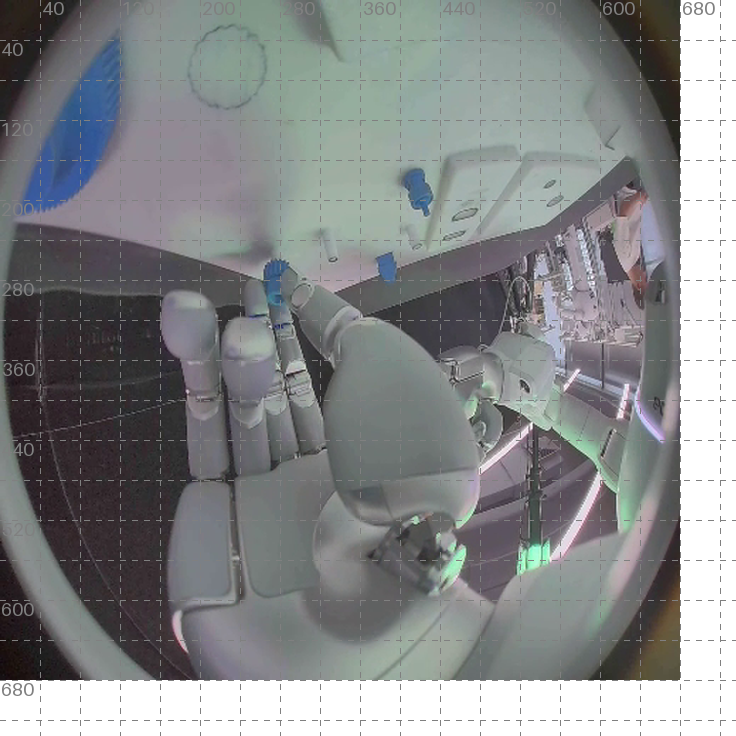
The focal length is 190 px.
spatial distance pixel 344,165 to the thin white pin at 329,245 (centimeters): 5.5
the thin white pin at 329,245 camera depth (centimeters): 13.4
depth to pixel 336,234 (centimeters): 14.6
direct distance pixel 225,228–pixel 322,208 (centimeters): 6.2
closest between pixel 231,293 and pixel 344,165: pixel 344,165
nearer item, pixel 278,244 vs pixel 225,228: pixel 225,228
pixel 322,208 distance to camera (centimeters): 11.2
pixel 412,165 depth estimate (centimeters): 8.7
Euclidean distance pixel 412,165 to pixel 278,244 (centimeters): 10.3
